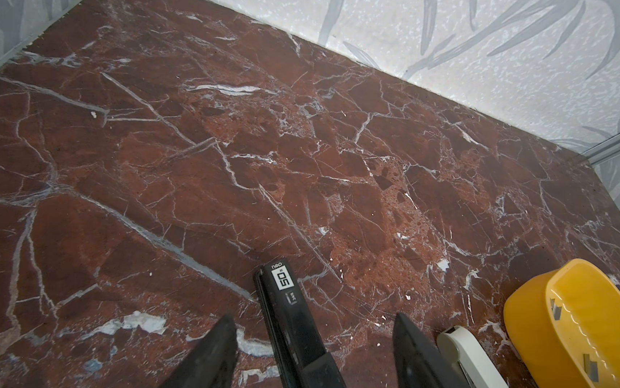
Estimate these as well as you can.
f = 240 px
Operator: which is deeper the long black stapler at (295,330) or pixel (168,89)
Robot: I'd go with pixel (168,89).
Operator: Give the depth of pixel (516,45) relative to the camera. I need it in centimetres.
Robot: Maybe 47.8 centimetres.
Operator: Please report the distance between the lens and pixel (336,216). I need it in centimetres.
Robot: Looks like 30.8 centimetres.
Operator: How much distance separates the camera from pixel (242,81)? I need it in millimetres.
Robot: Close to 362 millimetres.
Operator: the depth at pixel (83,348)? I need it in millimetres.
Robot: 186 millimetres, roughly.
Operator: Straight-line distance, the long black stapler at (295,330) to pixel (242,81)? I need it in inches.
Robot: Around 12.6 inches.
